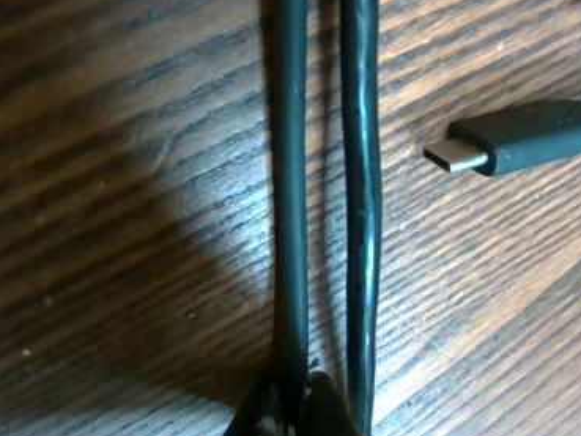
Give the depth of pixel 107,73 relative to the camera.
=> 6.1cm
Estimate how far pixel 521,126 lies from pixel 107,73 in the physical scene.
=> 6.4cm
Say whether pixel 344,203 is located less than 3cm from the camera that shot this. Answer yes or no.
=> No
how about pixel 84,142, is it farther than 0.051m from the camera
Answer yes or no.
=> Yes
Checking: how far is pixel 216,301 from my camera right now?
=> 8.2cm
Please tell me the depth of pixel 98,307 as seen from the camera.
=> 7.5cm
